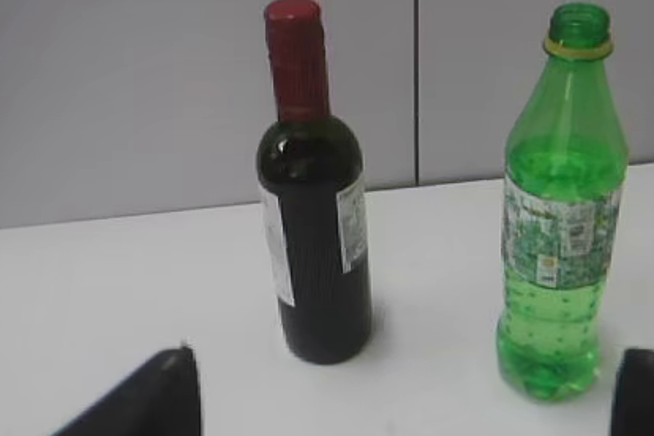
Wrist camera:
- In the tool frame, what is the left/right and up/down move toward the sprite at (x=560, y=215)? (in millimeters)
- right 76 mm and down 62 mm
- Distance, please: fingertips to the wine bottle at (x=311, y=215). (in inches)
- 11.8 in
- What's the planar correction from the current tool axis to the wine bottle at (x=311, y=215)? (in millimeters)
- left 46 mm and down 81 mm
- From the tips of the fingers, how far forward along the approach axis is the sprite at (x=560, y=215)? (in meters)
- 0.237 m
